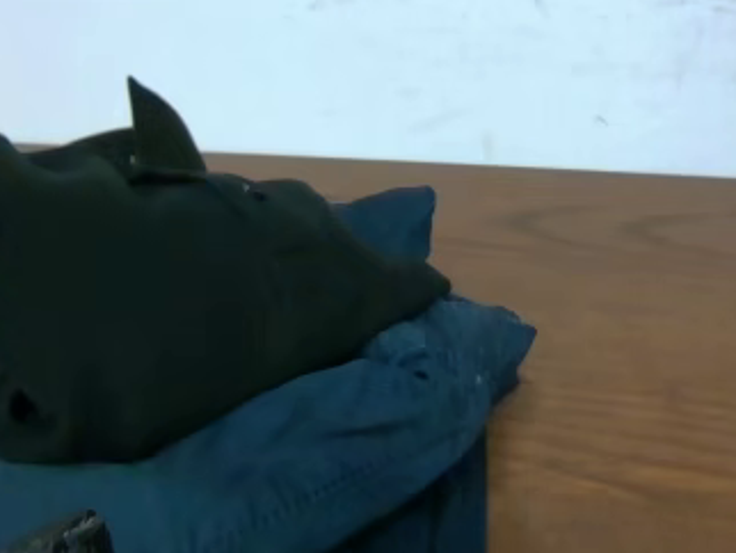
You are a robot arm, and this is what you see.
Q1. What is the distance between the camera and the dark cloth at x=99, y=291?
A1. ~8.5 inches.

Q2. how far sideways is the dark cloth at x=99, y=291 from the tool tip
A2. Left: 4.2 inches.

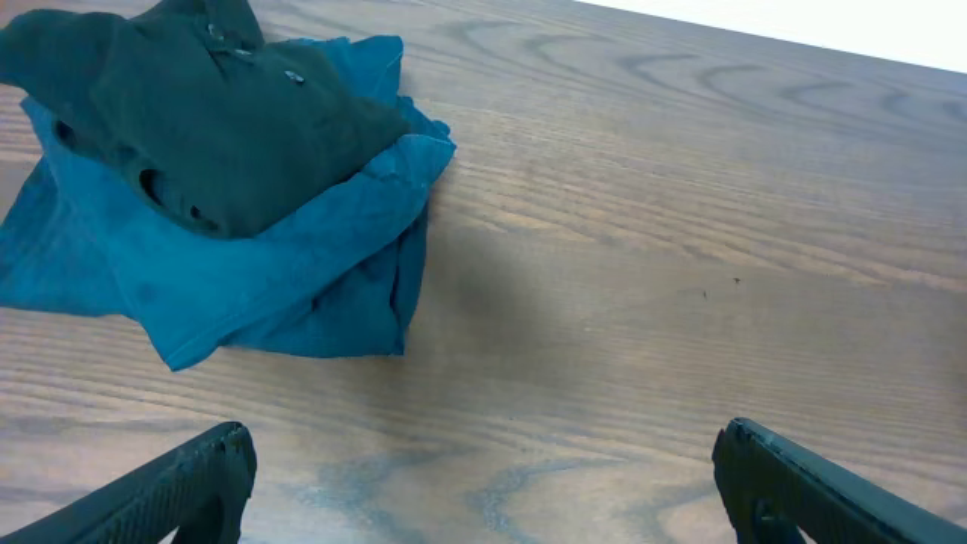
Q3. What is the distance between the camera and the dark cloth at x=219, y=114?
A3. ~10.9 inches.

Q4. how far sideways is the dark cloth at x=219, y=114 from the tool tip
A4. Left: 6.0 inches.

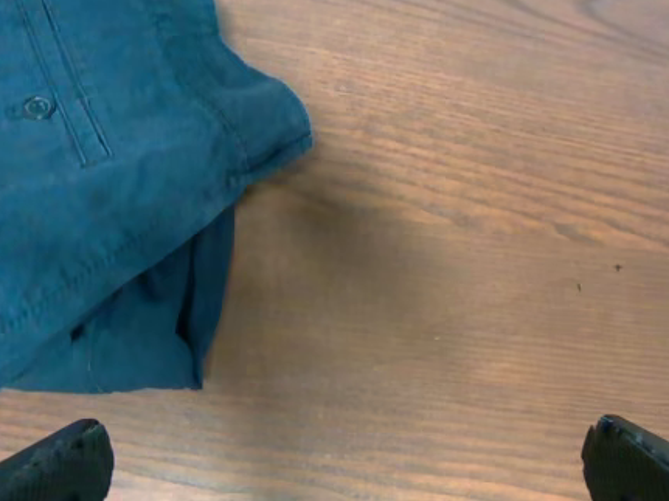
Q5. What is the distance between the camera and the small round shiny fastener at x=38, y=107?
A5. ~10.5 inches.

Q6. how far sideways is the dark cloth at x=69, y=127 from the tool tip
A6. Left: 5.8 inches.

